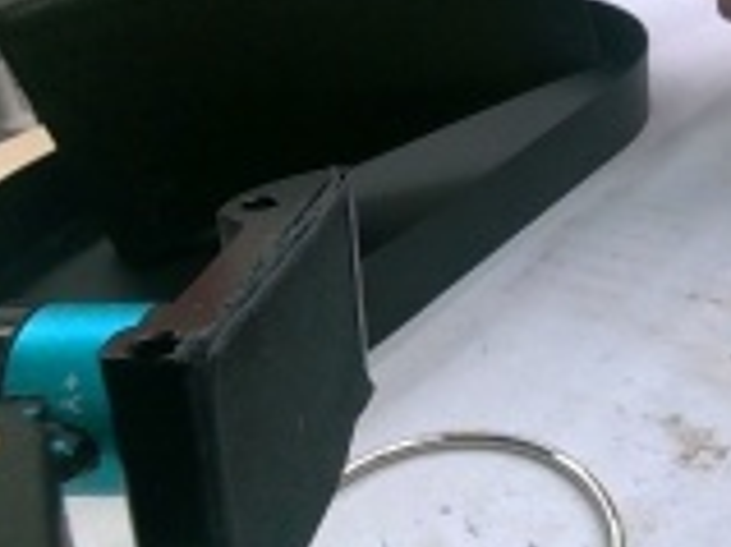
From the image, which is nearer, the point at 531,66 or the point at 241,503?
the point at 241,503

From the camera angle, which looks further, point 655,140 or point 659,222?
point 655,140

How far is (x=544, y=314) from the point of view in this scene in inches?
12.15

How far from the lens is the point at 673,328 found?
11.42 inches

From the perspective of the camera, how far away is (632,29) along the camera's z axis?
0.424 metres

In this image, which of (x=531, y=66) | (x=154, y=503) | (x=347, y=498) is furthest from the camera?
(x=531, y=66)

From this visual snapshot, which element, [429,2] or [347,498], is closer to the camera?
[347,498]

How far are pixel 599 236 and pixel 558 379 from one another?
0.075 m

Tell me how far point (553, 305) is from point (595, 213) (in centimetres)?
5.6

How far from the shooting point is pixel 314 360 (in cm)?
9.5

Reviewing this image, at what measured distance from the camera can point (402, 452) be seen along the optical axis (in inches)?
10.67

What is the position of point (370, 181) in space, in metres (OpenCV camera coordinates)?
(0.003, -0.036, 0.399)

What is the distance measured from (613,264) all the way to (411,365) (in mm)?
77

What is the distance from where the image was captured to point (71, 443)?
86mm

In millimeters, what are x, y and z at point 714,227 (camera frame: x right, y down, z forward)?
(120, -16, 330)

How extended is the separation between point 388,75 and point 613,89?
85 mm

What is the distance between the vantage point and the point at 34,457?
72 mm

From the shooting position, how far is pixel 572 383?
0.916ft

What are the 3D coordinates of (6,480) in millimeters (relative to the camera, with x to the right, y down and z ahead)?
(-22, 13, 70)

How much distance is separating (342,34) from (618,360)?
0.148 metres

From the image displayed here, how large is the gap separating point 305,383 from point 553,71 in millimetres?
320

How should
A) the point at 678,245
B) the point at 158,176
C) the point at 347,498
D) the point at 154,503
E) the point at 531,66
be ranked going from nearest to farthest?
the point at 154,503, the point at 347,498, the point at 678,245, the point at 158,176, the point at 531,66

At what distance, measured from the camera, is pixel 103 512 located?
27.8 cm
